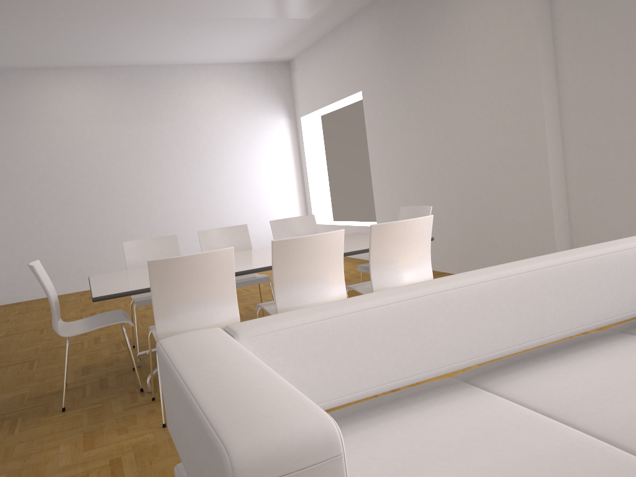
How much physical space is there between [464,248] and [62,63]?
651cm

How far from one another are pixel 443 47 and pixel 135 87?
17.3ft

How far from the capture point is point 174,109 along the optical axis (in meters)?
9.23

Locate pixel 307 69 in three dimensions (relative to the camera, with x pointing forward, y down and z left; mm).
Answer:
(9344, -2666, 184)

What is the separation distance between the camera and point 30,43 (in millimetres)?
7215

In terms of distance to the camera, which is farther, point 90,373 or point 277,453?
point 90,373

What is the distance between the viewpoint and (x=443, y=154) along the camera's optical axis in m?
6.26

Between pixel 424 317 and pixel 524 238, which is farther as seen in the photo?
pixel 524 238

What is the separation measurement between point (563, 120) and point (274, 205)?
5.88 meters

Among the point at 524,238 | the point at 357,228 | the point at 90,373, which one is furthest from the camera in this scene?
the point at 357,228

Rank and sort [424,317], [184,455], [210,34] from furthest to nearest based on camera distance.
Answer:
1. [210,34]
2. [424,317]
3. [184,455]

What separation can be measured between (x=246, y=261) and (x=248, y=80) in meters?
6.42

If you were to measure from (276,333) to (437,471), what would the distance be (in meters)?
0.52

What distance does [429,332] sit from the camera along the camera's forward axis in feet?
5.40

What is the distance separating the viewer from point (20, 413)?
3501 millimetres

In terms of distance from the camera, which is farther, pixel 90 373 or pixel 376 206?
pixel 376 206

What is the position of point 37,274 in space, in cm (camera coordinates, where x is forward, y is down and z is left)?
(340, 29, 173)

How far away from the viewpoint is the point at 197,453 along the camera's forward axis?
1.02m

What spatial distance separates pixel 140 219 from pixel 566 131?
6.64 metres

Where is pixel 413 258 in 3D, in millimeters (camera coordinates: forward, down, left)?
(3647, 206, -631)

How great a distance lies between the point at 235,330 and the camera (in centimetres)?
149

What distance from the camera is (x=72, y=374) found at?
4.24 meters

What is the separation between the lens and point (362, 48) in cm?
758
